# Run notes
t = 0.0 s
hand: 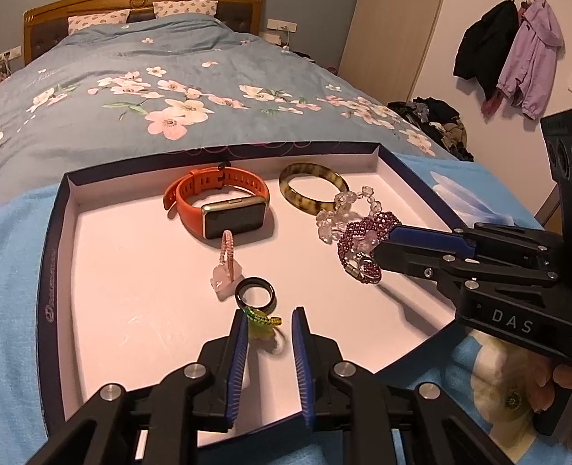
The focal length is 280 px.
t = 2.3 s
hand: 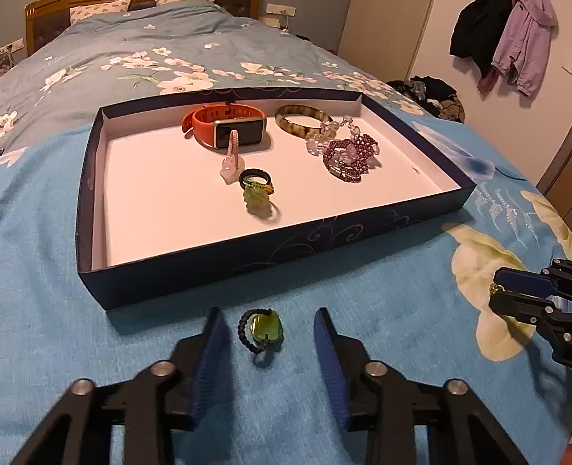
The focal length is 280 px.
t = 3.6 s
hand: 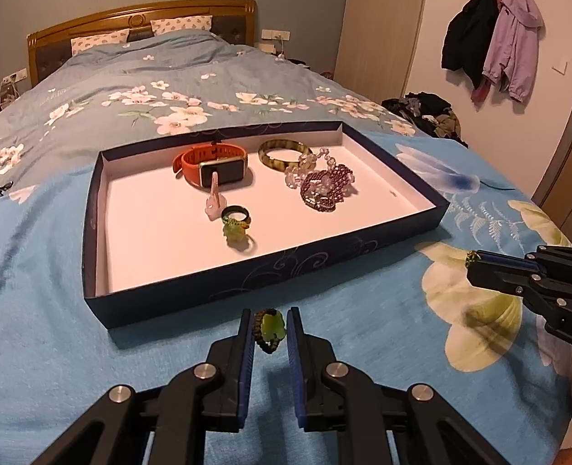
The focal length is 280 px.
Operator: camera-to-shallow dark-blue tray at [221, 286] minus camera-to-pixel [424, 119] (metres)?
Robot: -1.251
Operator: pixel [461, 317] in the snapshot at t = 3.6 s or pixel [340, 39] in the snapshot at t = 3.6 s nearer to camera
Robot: pixel [461, 317] in the snapshot at t = 3.6 s
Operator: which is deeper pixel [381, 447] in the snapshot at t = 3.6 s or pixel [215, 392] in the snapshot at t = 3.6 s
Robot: pixel [215, 392] in the snapshot at t = 3.6 s
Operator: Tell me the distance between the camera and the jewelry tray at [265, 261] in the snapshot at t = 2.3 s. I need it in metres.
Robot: 0.143
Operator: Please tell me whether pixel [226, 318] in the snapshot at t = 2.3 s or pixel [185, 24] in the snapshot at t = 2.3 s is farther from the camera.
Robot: pixel [185, 24] in the snapshot at t = 2.3 s
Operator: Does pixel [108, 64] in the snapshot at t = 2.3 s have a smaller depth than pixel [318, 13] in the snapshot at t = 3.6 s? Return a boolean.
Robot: True
